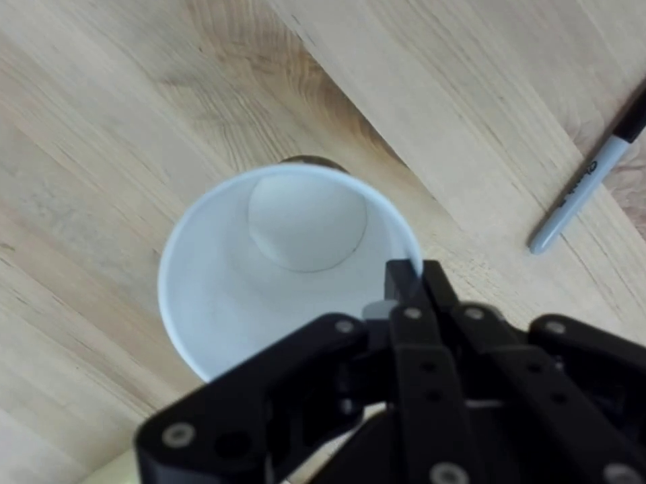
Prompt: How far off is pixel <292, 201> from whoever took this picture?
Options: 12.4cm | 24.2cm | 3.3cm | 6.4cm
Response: 24.2cm

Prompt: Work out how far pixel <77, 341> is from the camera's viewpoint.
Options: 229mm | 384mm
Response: 384mm

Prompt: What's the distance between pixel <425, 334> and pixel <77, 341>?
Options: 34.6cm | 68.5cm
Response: 34.6cm

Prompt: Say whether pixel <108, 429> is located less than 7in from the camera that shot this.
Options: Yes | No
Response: No

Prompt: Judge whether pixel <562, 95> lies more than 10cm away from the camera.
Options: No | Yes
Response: Yes

